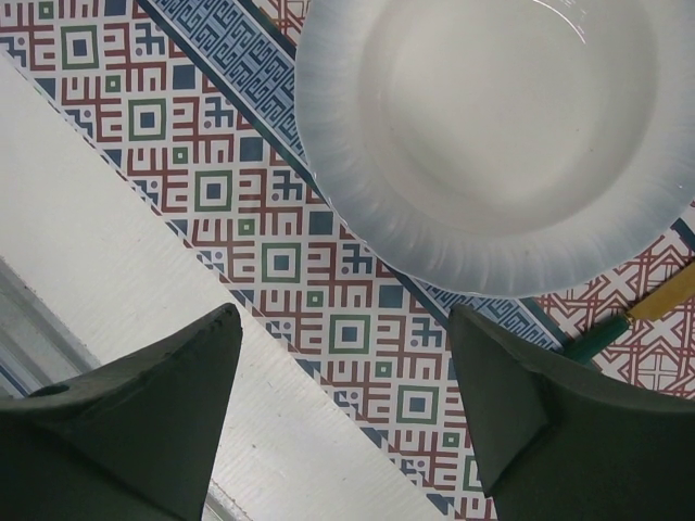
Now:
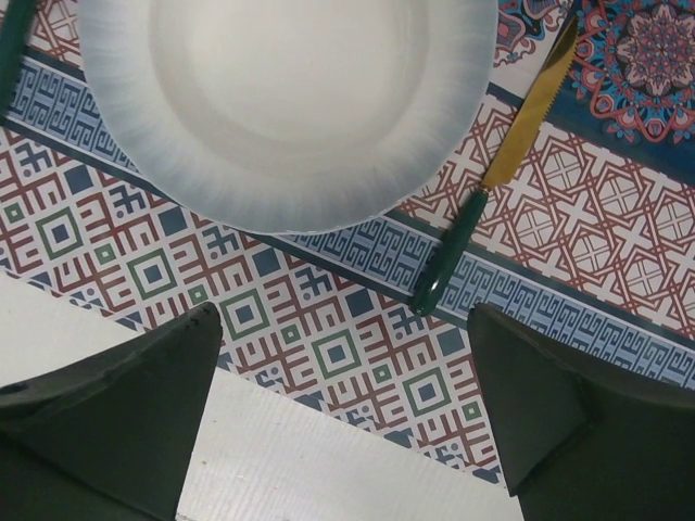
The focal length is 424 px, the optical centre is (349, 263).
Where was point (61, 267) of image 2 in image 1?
[202, 222]
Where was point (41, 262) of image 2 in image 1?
[186, 209]
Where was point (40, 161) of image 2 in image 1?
[224, 118]
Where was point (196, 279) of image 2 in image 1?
[319, 284]
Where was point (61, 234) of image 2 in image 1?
[214, 193]
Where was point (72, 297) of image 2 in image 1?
[200, 253]
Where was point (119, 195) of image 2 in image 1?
[282, 179]
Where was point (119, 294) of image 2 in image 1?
[243, 268]
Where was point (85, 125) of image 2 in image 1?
[278, 102]
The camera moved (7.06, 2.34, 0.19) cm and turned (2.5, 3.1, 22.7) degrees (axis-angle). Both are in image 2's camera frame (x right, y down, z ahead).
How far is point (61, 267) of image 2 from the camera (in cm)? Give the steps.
Match in image 1: (202, 222)
Lens distortion: small
With the camera's turn undone = (202, 222) rotated by (-2.5, -3.1, -22.7) degrees = (175, 305)
Parallax in x = 175 − 61 = 114 px
Pixels from centre = 175 − 349 = -174 px
Depth = (focal length × move right − pixels from centre × move ahead) / parallax = (424 × 7.06 − (-174) × 0.19) / 114 = (2993.44 − (-33.06)) / 114 = 3026.5 / 114 = 26.5 cm
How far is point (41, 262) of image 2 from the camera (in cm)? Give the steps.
Match in image 1: (186, 209)
Lens distortion: small
With the camera's turn undone = (186, 209) rotated by (-2.5, -3.1, -22.7) degrees = (155, 299)
Parallax in x = 155 − 41 = 114 px
Pixels from centre = 155 − 349 = -194 px
Depth = (focal length × move right − pixels from centre × move ahead) / parallax = (424 × 7.06 − (-194) × 0.19) / 114 = (2993.44 − (-36.86)) / 114 = 3030.3 / 114 = 26.6 cm
